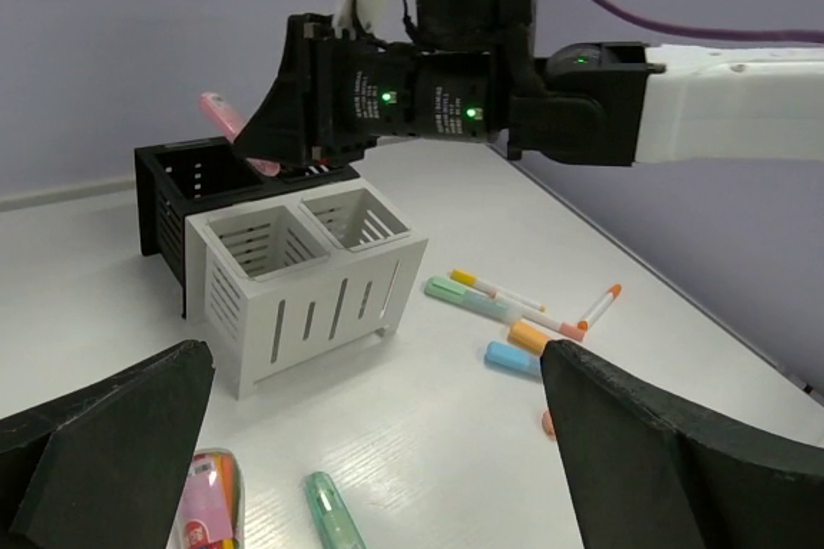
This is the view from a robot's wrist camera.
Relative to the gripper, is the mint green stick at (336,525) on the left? yes
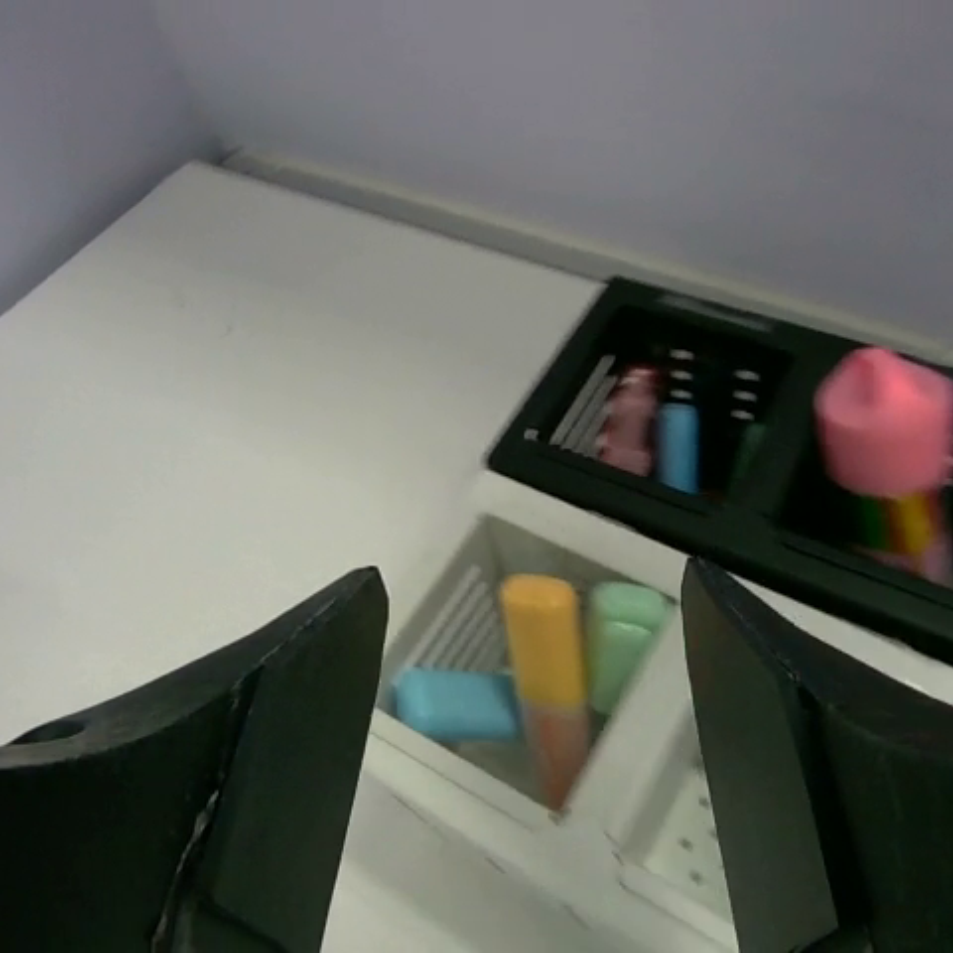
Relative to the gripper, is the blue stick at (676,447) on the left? no
